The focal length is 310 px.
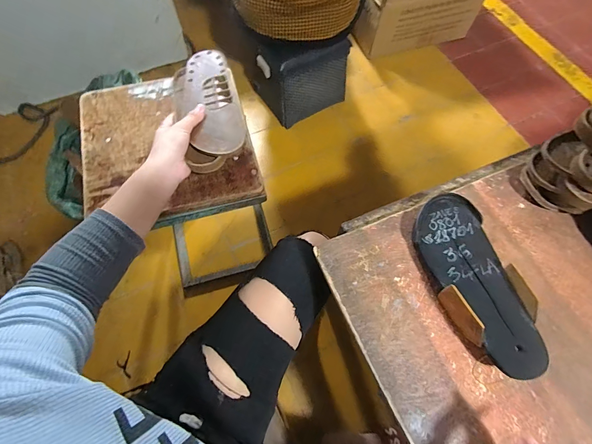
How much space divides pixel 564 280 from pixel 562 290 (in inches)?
0.65

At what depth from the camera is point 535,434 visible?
0.364 meters

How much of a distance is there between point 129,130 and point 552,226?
0.726 meters

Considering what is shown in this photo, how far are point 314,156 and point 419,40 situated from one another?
74.6 cm

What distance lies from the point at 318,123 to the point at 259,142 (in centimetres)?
24.9

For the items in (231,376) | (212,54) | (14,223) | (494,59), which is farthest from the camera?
(494,59)

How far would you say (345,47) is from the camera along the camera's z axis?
3.527 ft

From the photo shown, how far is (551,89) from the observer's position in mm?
1324

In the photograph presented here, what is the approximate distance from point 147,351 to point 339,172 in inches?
33.62

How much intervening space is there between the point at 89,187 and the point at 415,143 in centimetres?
112.4

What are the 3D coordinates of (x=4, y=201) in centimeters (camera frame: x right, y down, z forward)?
(-104.5, -7.2, 111.8)

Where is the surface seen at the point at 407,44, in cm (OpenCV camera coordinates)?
(49.1, -78.5, 138.1)

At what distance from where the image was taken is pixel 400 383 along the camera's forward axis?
1.262 feet

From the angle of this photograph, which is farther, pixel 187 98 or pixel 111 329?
pixel 111 329

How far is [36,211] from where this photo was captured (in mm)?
1122

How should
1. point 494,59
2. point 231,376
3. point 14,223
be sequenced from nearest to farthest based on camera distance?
point 231,376
point 14,223
point 494,59

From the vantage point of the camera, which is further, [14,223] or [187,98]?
[14,223]

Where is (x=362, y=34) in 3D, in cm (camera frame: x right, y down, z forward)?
(29.2, -82.2, 136.9)

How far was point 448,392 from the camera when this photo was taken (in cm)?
38.0

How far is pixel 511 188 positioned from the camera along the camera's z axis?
49.9 cm

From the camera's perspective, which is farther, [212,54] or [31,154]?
[31,154]

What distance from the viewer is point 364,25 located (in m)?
1.332

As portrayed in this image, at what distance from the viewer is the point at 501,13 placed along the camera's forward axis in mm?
1550
